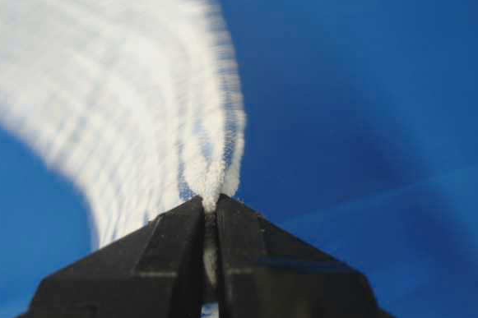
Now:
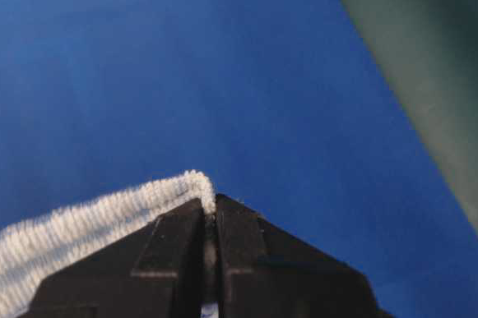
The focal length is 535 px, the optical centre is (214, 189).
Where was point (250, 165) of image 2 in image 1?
[444, 16]
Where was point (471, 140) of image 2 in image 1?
out of view
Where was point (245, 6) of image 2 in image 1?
out of view
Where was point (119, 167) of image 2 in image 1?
[308, 24]
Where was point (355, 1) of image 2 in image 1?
out of view
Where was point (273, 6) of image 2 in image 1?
out of view
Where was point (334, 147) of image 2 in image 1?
out of view
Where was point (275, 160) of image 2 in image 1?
[471, 10]
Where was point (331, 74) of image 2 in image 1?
out of view
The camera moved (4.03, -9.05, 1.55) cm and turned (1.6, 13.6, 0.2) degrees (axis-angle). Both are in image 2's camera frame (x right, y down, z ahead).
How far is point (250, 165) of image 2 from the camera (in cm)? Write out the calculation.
In image 1: (444, 16)
Lens distortion: small
Without the rotation = (444, 16) rotated by (-1.6, -13.6, -0.2) degrees = (303, 43)
Disparity in y = 43 - 165 = -122 px
Pixels from centre = 43 - 189 = -146 px
Depth = (focal length * move down - pixels from centre * move ahead) / disparity = (535 * (-9.05) - (-146) * 1.55) / (-122) = (-4841.75 - (-226.3)) / (-122) = -4615.45 / (-122) = 37.8 cm
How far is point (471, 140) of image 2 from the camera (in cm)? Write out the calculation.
In image 1: out of view, so can't triangulate
Estimated depth ~ 37.4 cm
